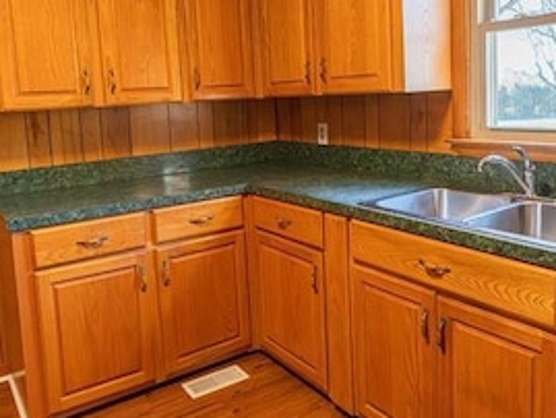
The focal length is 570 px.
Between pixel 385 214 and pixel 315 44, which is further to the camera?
pixel 315 44

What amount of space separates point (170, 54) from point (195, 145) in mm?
591

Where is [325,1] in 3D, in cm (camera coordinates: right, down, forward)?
(21, -91, 239)

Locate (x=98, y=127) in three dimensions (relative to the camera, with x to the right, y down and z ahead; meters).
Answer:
(-0.88, -0.41, 2.76)

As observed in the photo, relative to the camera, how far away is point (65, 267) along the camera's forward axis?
2214 mm

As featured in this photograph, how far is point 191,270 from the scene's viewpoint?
2515mm

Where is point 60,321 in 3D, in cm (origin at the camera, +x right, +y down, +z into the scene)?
(-83, 42, 225)

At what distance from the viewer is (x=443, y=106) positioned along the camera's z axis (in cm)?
236

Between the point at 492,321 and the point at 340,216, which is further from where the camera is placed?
the point at 340,216

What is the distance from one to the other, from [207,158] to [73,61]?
0.93m

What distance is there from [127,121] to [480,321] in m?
1.95

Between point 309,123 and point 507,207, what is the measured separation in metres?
1.36

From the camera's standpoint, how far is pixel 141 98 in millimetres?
2577

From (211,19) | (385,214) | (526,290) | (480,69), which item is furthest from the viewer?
(211,19)

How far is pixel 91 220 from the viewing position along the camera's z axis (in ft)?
7.36

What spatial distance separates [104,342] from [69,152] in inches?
36.3

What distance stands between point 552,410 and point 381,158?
1399 mm

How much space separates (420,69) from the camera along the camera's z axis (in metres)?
2.20

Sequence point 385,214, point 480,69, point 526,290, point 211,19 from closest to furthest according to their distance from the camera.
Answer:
point 526,290 < point 385,214 < point 480,69 < point 211,19

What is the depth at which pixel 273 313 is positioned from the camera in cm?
260

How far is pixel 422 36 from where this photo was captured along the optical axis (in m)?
2.18

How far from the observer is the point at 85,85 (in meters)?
2.44

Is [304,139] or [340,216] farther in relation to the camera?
[304,139]
